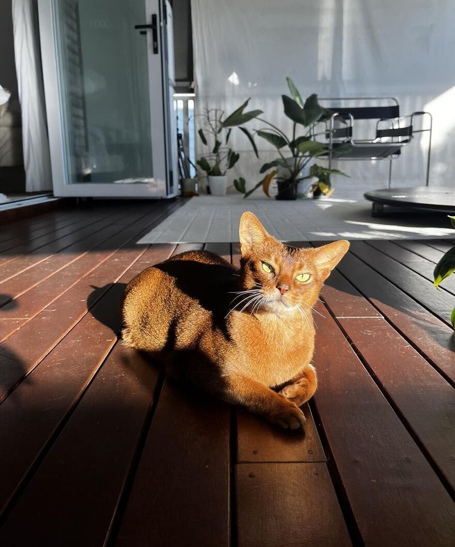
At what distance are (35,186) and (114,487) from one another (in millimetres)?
4640

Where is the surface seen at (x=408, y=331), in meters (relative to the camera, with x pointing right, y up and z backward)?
(0.53, -0.17, -1.37)

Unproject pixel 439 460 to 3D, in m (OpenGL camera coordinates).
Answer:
(0.35, -0.31, -0.77)

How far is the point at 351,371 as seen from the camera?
1115 mm

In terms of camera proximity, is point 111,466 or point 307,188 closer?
point 111,466

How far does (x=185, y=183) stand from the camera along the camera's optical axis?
20.5 ft

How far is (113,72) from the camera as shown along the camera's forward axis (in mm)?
4660

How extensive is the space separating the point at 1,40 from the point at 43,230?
3610 mm

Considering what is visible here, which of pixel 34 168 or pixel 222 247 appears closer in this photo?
pixel 222 247

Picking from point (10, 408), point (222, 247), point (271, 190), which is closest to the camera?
point (10, 408)

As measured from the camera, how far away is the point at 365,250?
8.27ft

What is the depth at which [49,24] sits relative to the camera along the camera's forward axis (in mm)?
4395

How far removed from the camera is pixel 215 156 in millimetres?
6809

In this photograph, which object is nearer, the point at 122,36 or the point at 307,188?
the point at 122,36

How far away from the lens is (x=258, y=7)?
6434 mm

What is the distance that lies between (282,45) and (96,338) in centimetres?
634

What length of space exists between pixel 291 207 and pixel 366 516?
13.1ft

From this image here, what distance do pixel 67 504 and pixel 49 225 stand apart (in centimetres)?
308

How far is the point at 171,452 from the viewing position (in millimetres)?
798

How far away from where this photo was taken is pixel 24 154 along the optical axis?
4715 millimetres

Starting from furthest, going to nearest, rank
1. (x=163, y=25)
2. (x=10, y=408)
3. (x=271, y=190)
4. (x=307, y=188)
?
(x=271, y=190) > (x=307, y=188) > (x=163, y=25) > (x=10, y=408)

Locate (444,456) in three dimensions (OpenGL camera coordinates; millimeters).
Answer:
(366, -308, -783)

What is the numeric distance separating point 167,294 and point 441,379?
0.68 metres
